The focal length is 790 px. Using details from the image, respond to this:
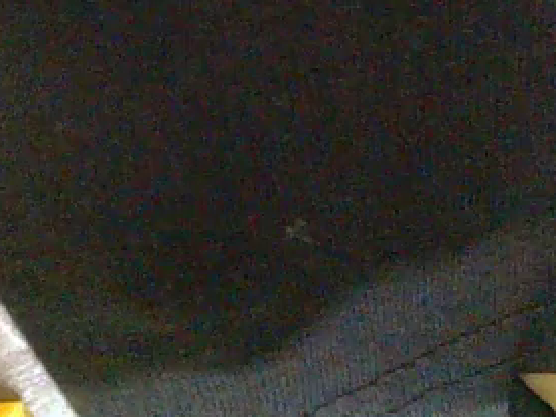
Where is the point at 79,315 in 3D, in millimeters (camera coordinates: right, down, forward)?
(-20, 11, 81)

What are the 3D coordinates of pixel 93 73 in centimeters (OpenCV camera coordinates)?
(-1.5, -1.1, 6.2)

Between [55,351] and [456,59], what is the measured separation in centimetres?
5.1

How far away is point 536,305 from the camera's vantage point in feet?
0.33

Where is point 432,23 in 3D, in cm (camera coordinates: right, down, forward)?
(1.3, -1.6, 6.8)

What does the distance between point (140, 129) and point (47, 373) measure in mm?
38

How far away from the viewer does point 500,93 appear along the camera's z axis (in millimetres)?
76

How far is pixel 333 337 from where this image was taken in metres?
0.09

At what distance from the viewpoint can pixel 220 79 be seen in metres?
0.07

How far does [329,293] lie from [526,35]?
0.03 metres

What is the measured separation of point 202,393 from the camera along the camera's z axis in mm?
94

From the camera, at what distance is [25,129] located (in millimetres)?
64

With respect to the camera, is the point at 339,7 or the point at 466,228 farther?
the point at 466,228

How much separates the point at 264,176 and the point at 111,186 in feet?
0.05

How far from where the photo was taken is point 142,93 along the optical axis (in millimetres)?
65

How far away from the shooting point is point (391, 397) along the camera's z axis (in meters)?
0.10

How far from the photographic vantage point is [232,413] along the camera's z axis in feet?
0.32

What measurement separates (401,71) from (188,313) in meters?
0.03

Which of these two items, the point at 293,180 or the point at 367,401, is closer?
the point at 293,180

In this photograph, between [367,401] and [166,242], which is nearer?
[166,242]

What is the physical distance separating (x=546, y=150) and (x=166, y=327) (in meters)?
0.04
